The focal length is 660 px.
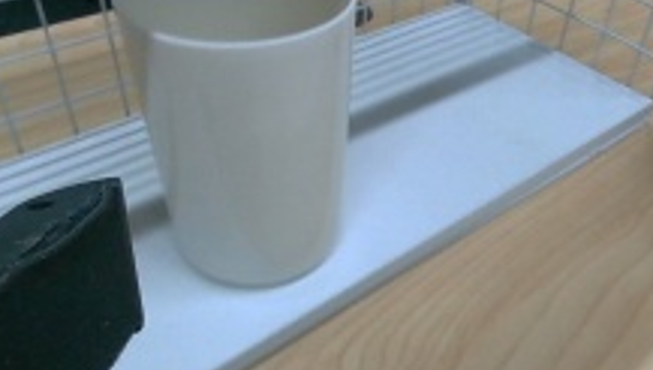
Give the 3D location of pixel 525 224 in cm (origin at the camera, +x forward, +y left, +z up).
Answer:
(29.8, -9.4, -1.8)

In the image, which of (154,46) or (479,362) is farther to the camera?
(479,362)

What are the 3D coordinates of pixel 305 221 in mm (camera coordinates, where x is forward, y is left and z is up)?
(232, 7, -13)

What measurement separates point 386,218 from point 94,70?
207 mm

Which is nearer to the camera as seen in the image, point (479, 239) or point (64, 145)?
point (479, 239)

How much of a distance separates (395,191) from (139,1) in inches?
5.27

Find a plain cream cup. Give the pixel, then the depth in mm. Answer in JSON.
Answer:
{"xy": [236, 127], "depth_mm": 197}

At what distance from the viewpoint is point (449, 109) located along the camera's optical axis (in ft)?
1.14

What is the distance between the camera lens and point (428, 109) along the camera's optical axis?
0.35 meters

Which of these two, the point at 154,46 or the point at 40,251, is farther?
the point at 154,46

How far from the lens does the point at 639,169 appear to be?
1.090ft

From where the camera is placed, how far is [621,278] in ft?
0.90

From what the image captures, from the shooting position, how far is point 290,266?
0.805 feet

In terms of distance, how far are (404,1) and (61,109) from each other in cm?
24.6

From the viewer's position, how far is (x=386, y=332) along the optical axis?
0.25m

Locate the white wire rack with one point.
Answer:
(492, 112)

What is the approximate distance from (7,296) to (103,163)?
0.26 meters

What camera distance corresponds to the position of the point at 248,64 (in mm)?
183

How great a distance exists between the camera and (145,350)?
230mm
